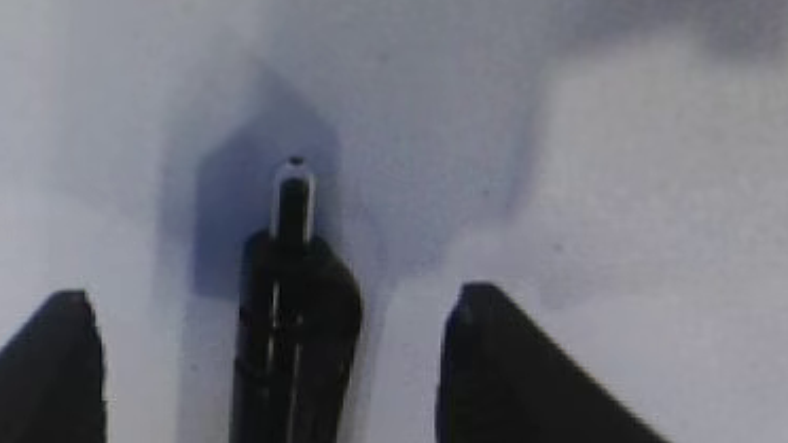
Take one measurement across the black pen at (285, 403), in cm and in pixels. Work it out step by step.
Physical size ≈ 1.5 cm
Opposite edges: (230, 399), (342, 408)
Size in pixels = √((342 − 230)² + (408 − 399)²) = 112 px
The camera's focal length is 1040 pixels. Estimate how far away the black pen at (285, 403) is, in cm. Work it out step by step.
Distance from the camera = focal length × physical size / size in pixels = 1040 × 1.5 / 112 = 13.9 cm
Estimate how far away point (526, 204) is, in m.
0.134
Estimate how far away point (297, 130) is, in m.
0.132
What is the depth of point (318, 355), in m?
0.129
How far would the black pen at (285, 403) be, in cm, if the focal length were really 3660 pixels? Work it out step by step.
Distance from the camera = focal length × physical size / size in pixels = 3660 × 1.5 / 112 = 49.0 cm
